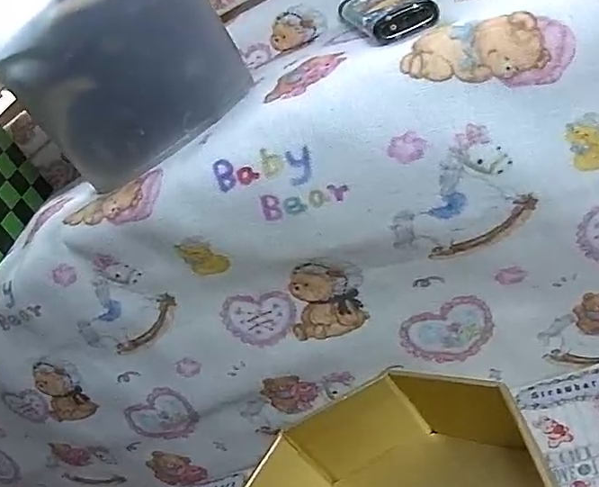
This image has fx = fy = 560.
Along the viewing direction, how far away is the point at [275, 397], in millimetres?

226 millimetres

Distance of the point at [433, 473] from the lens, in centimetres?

18.9 centimetres

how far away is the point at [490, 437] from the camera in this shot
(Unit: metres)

0.182 metres

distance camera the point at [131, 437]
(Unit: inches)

9.6 inches

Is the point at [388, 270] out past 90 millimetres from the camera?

yes

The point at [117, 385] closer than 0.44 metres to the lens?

yes

